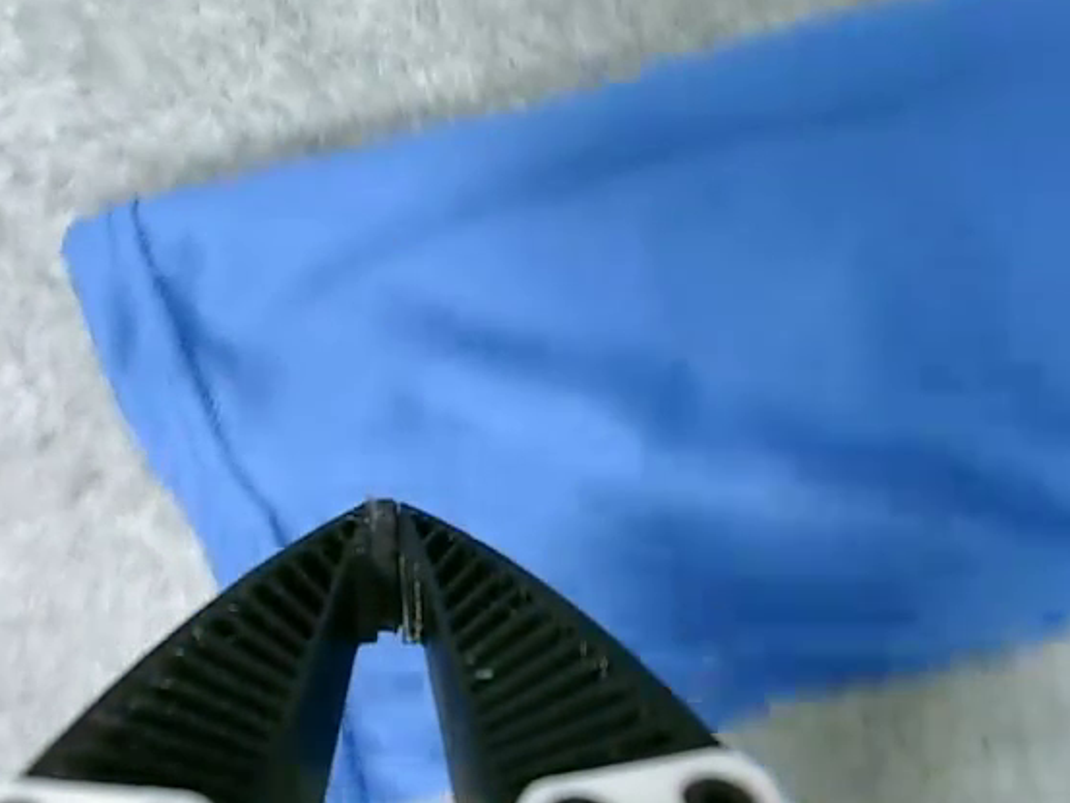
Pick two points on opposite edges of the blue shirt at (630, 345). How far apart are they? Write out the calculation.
Real size ≈ 15.1 cm
Opposite edges: (565, 98), (729, 721)
Size in the image = √((729 - 565)² + (721 - 98)²) = 644 px
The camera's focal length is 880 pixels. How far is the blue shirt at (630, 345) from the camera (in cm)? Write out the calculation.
Distance from the camera = focal length × real size / size in the image = 880 × 15.1 / 644 = 20.6 cm
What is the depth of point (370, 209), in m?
0.190
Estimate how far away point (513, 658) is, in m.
0.096
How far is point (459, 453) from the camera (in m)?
0.203
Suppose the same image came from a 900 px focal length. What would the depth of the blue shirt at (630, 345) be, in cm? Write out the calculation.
Distance from the camera = focal length × real size / size in the image = 900 × 15.1 / 644 = 21.1 cm
